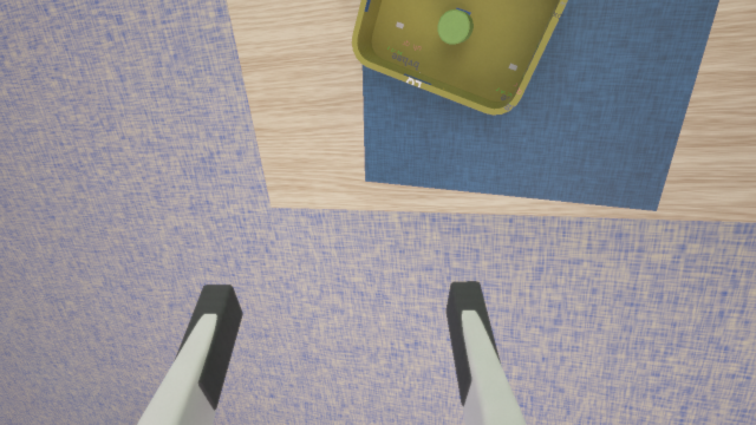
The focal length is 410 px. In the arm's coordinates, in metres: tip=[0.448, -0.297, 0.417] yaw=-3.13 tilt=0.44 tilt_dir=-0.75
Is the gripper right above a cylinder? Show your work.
Cylinder: pixel (455, 26)
Where the gripper would land: (466, 113)
Gap right in the picture ~ -0.011 m
Gap up in the picture ~ 0.078 m
Picture right, in the arm's axes = (cos(yaw), sin(yaw)) = (cos(-3.13), sin(-3.13)) = (-1.000, -0.012)
Picture up, in the arm's axes = (-sin(yaw), cos(yaw)) = (0.012, -1.000)
Move = gap right * picture right + gap up * picture up = -0.011 * (-1.000, -0.012) + 0.078 * (0.012, -1.000) = (0.012, -0.078) m
Goal = tip + move = (0.448, -0.297) + (0.012, -0.078) = (0.460, -0.375) m
Distance to move = sqrt(0.012**2 + (-0.078)**2) = 0.079 m
Lined up (within 0.02 m)? 0.079 >= 0.02, so no
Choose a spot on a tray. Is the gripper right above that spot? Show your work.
Tray: pixel (468, 64)
Where the gripper would land: (466, 113)
Gap right in the picture ~ -0.001 m
Gap up in the picture ~ 0.046 m
Picture right, in the arm's axes = (cos(yaw), sin(yaw)) = (cos(-3.13), sin(-3.13)) = (-1.000, -0.012)
Picture up, in the arm's axes = (-sin(yaw), cos(yaw)) = (0.012, -1.000)
Move = gap right * picture right + gap up * picture up = -0.001 * (-1.000, -0.012) + 0.046 * (0.012, -1.000) = (0.002, -0.046) m
Goal = tip + move = (0.448, -0.297) + (0.002, -0.046) = (0.450, -0.343) m
Distance to move = sqrt(0.002**2 + (-0.046)**2) = 0.046 m
Lined up (within 0.02 m)? 0.046 >= 0.02, so no
